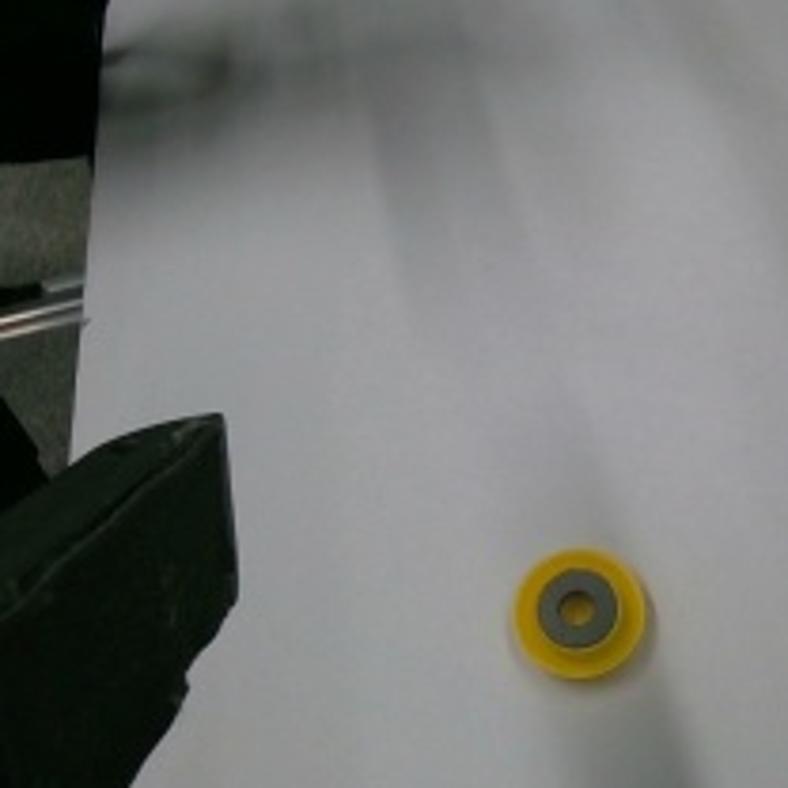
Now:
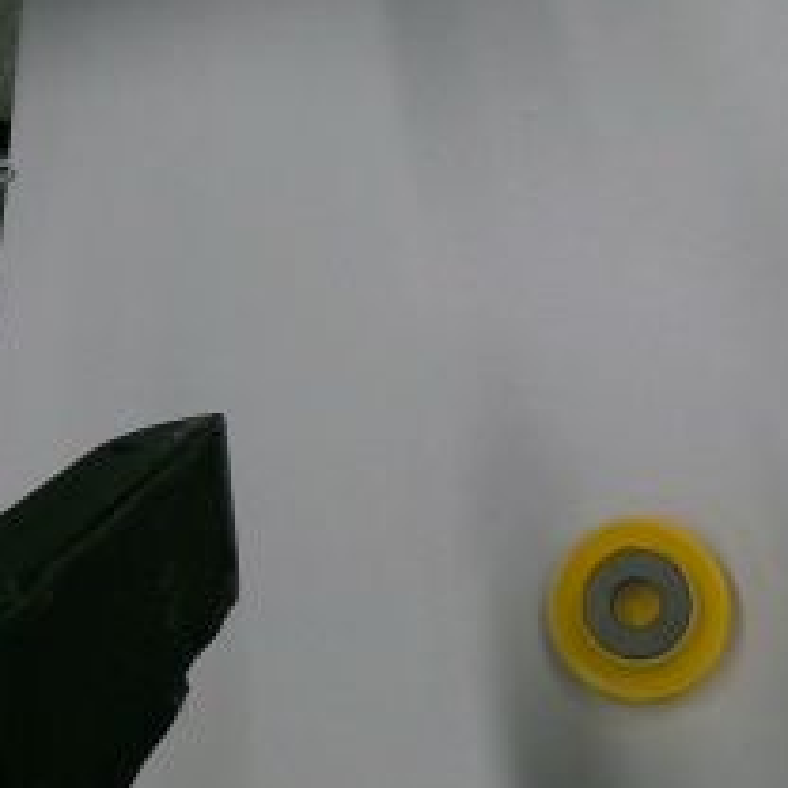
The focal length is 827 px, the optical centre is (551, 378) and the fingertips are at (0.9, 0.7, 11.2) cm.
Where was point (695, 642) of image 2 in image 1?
[620, 634]
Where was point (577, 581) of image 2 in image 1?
[533, 593]
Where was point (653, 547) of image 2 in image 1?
[590, 569]
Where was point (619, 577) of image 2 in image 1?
[565, 590]
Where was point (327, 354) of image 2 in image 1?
[332, 436]
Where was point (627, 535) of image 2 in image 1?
[571, 561]
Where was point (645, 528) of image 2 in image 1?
[585, 556]
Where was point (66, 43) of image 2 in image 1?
[133, 213]
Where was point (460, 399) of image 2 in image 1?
[439, 467]
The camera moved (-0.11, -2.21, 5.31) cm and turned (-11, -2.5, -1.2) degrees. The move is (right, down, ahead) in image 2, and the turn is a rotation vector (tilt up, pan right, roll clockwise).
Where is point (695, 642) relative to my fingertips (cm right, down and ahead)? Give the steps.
Same point in image 1: (620, 634)
Lens distortion: small
Corrected for the turn = (620, 634) rotated by (11, 2.5, 1.2) degrees = (650, 470)
Shift in y = 470 − 642 = -172 px
Pixels from centre = 470 − 378 = 92 px
Depth = (focal length × move down − pixels from centre × move ahead) / shift = (827 × (-2.21) − 92 × 5.31) / (-172) = (-1827.67 − 488.52) / (-172) = -2316.19 / (-172) = 13.5 cm
Right of the camera = (x − centre x) × depth / focal length = (695 − 551) × 13.5 / 827 = 2.4 cm
Down from the camera = (y − centre y) × depth / focal length = (642 − 378) × 13.5 / 827 = 4.3 cm
Offset = (right, down, depth) − fingertips = (2.4, 4.3, 13.5) − (0.9, 0.7, 11.2) = (1.5, 3.6, 2.3) cm
Is that point where the fingertips would close? no
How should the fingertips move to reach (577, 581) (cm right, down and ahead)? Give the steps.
Same point in image 1: (533, 593)
Lens distortion: small
Corrected for the turn = (533, 593) rotated by (11, 2.5, 1.2) degrees = (566, 430)
Shift in y = 430 − 581 = -151 px
Pixels from centre = 430 − 378 = 52 px
Depth = (focal length × move down − pixels from centre × move ahead) / shift = (827 × (-2.21) − 52 × 5.31) / (-151) = (-1827.67 − 276.12) / (-151) = -2103.79 / (-151) = 13.9 cm
Right of the camera = (x − centre x) × depth / focal length = (577 − 551) × 13.9 / 827 = 0.4 cm
Down from the camera = (y − centre y) × depth / focal length = (581 − 378) × 13.9 / 827 = 3.4 cm
Offset = (right, down, depth) − fingertips = (0.4, 3.4, 13.9) − (0.9, 0.7, 11.2) = (-0.5, 2.7, 2.7) cm
Is that point where the fingertips would close? no
